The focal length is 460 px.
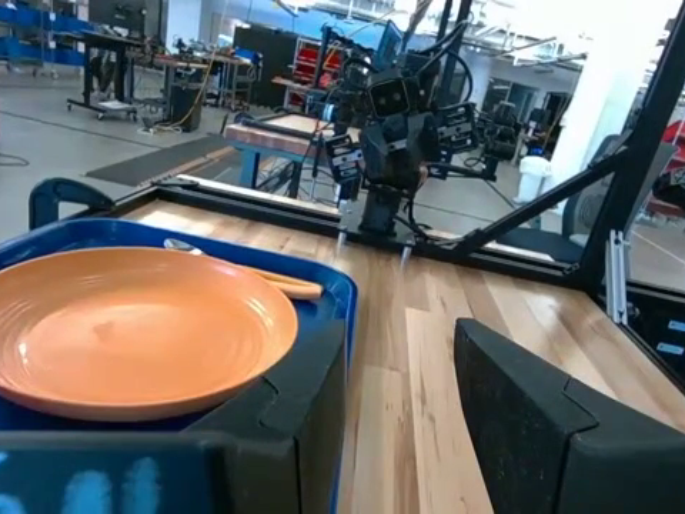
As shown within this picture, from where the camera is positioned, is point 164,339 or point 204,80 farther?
point 204,80

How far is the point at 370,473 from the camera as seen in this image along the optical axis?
0.312 m

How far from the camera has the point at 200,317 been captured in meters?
0.444

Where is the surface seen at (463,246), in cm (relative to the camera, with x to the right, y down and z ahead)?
(20.1, -1.8, 75.9)

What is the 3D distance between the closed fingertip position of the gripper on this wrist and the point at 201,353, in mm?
317

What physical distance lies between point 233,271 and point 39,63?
582.2cm

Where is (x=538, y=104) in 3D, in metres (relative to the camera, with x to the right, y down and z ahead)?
(1.933, -1.496, 4.454)

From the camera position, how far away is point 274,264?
590 millimetres

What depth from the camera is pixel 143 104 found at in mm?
5139

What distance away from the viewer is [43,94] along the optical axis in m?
5.498

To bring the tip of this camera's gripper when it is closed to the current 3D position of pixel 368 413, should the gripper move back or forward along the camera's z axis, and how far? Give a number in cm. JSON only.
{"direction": "forward", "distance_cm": 26.3}

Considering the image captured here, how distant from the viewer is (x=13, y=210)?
2725mm

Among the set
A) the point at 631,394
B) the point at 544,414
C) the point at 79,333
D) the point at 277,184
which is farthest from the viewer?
the point at 277,184

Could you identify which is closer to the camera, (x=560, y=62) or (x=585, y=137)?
(x=585, y=137)

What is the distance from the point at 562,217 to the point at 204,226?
2436 mm

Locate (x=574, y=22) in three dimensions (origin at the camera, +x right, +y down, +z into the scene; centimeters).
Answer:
(213.7, -216.3, 414.2)

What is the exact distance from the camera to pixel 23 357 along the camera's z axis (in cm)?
33.9

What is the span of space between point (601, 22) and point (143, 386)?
15.093 feet

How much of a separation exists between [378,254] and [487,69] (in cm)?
438.3

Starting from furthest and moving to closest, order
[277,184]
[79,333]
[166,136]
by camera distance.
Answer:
[166,136]
[277,184]
[79,333]

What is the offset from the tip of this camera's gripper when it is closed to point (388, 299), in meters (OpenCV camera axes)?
(0.044, 0.033, 0.478)

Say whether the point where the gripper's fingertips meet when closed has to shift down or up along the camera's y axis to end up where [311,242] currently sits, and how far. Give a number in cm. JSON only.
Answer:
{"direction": "up", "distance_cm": 4.4}

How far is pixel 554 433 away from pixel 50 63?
247.41 inches

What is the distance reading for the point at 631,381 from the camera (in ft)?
1.644

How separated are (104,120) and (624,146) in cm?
582.4

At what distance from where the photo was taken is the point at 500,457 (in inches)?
3.11

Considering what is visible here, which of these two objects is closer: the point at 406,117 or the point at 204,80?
the point at 406,117
